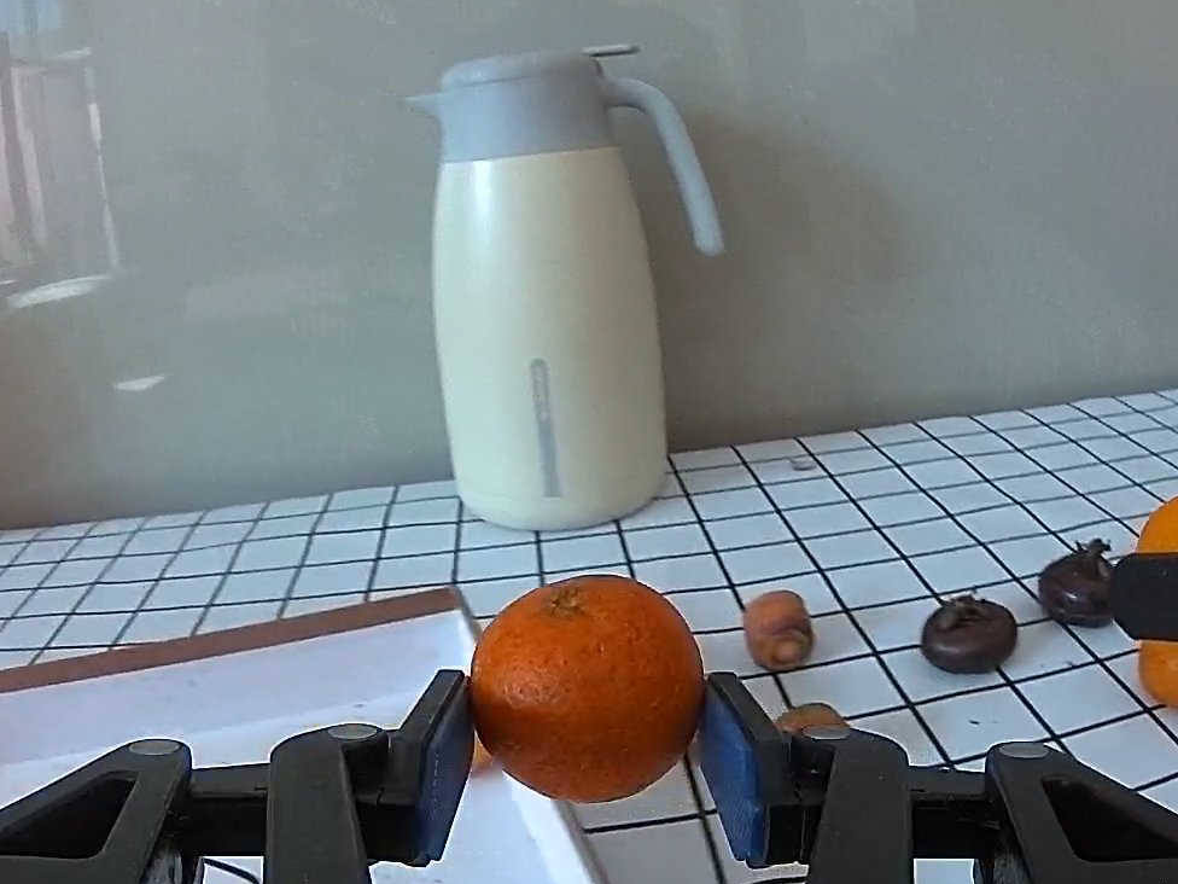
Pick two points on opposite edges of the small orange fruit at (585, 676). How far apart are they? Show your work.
Physical size ≈ 3.6 cm
Opposite edges: (567, 581), (608, 799)
Size in the image = sqrt((608 - 567)^2 + (799 - 581)^2) = 222 px
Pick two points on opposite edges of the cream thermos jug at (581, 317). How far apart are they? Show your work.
Physical size ≈ 26.7 cm
Opposite edges: (552, 53), (604, 520)
Size in the image = sqrt((604 - 552)^2 + (520 - 53)^2) = 470 px
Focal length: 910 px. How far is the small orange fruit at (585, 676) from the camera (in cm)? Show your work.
Distance = focal length * physical size / size in the image = 910 * 3.6 / 222 = 14.8 cm
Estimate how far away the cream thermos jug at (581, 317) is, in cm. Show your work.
Distance = focal length * physical size / size in the image = 910 * 26.7 / 470 = 51.7 cm
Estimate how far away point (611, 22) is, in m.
0.557
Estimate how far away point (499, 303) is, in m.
0.484
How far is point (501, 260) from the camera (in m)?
0.477
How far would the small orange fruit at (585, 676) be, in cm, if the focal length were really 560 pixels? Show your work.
Distance = focal length * physical size / size in the image = 560 * 3.6 / 222 = 9.1 cm
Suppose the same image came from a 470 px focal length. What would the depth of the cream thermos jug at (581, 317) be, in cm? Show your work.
Distance = focal length * physical size / size in the image = 470 * 26.7 / 470 = 26.7 cm
